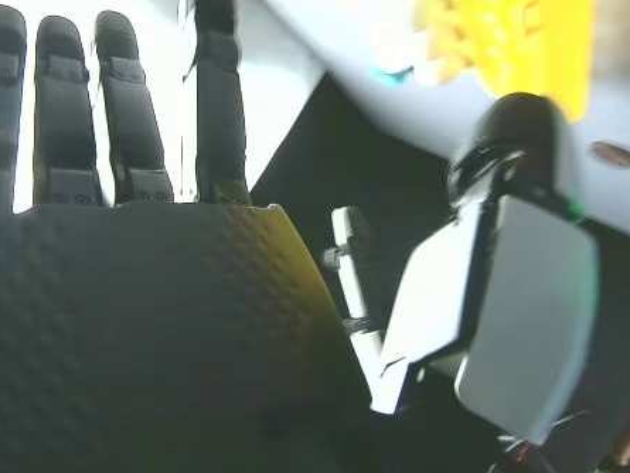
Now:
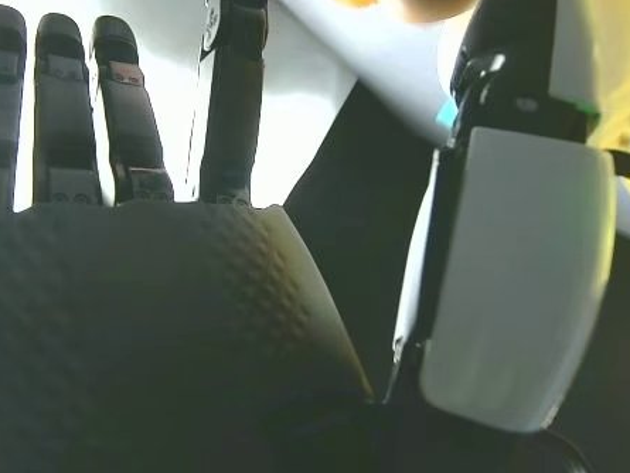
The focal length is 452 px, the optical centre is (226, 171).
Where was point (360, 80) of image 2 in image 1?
[327, 71]
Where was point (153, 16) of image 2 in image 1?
out of view
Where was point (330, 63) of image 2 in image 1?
[299, 49]
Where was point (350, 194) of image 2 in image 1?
[319, 174]
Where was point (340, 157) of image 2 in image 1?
[310, 141]
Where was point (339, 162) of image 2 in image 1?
[309, 144]
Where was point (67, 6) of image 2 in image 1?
out of view
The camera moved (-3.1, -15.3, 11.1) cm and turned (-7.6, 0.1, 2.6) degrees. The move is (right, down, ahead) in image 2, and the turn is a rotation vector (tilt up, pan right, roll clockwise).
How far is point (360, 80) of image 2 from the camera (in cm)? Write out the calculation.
In image 1: (327, 71)
Lens distortion: small
Corrected for the turn = (327, 71) rotated by (7.6, -0.1, -2.6) degrees = (324, 1)
Parallax in y = 1 - 80 = -79 px
Pixels from centre = 1 - 171 = -170 px
Depth = (focal length * move down - pixels from centre * move ahead) / parallax = (452 * (-15.3) - (-170) * 11.1) / (-79) = (-6915.6 - (-1887)) / (-79) = -5028.6 / (-79) = 63.7 cm
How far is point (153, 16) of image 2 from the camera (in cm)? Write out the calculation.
In image 1: out of view, so can't triangulate
Depth by eye ≈ 38.2 cm
